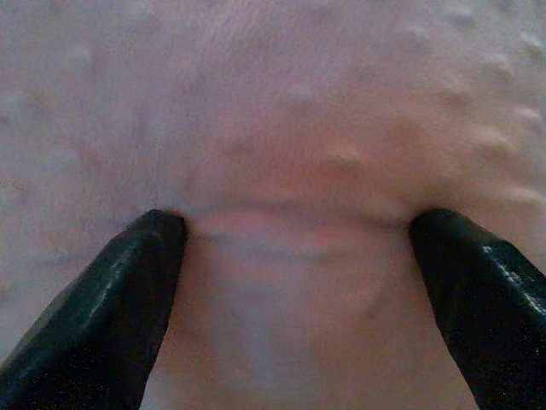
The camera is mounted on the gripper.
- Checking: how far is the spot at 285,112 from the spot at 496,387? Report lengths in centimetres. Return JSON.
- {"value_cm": 7.2}
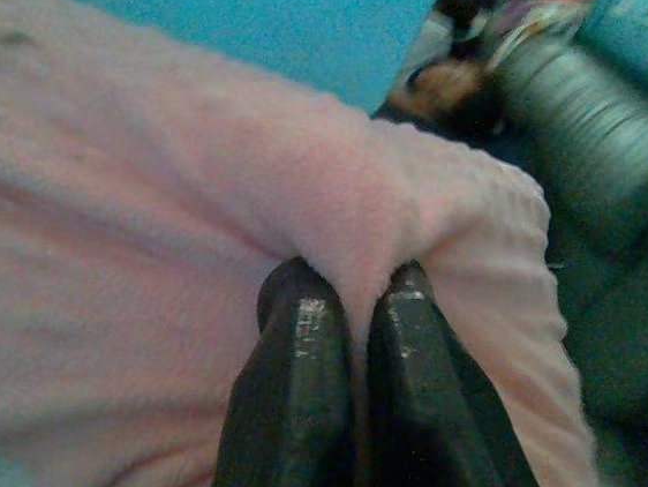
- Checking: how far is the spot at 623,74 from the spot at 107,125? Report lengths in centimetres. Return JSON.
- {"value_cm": 98.9}
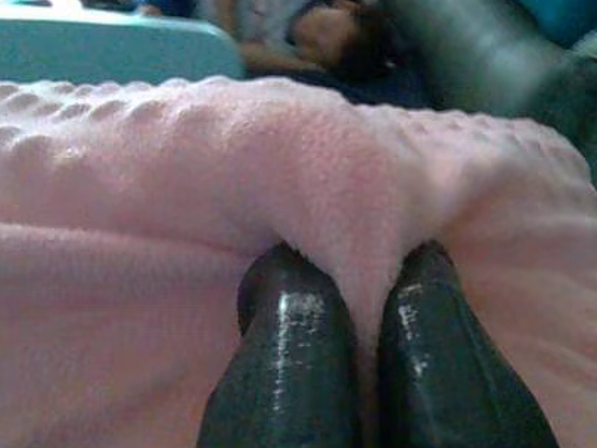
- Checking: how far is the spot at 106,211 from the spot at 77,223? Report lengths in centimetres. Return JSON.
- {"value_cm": 0.6}
